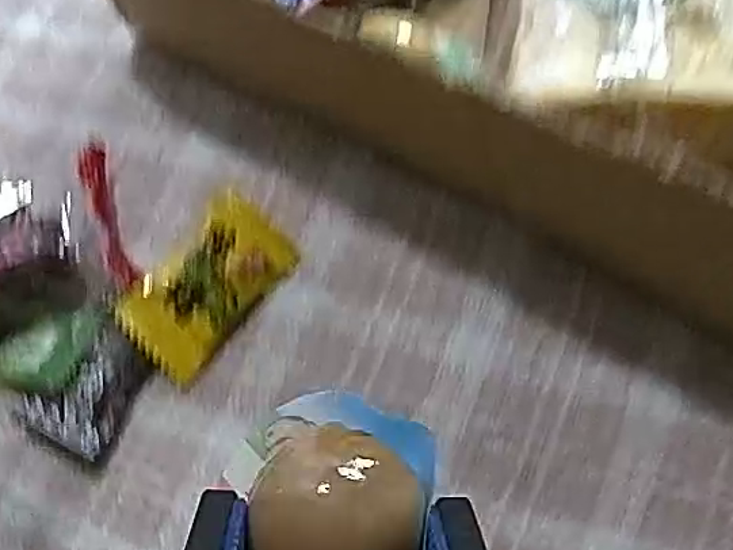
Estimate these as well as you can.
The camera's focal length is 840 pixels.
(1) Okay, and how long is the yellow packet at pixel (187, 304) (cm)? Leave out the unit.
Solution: 4.7
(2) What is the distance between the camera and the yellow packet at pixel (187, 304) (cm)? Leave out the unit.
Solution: 21.6
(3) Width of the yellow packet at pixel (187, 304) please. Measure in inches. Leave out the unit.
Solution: 1.0
